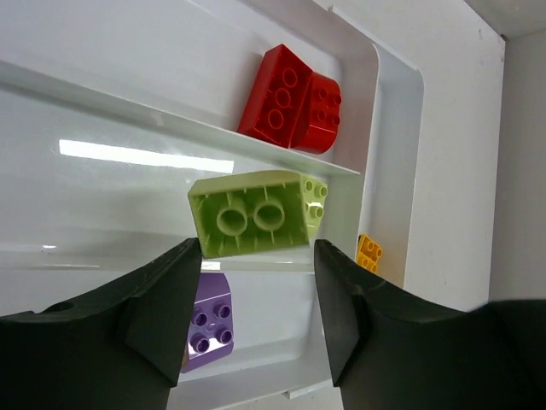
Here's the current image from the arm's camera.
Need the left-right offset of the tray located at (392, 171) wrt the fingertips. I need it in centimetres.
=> 12.0 centimetres right
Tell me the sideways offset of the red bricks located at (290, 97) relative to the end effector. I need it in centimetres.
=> 1.7 centimetres right
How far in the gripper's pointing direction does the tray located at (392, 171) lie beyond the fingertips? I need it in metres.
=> 0.148 metres
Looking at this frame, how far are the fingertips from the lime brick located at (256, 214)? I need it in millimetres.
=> 26 millimetres
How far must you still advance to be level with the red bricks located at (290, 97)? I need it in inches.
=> 4.7 inches
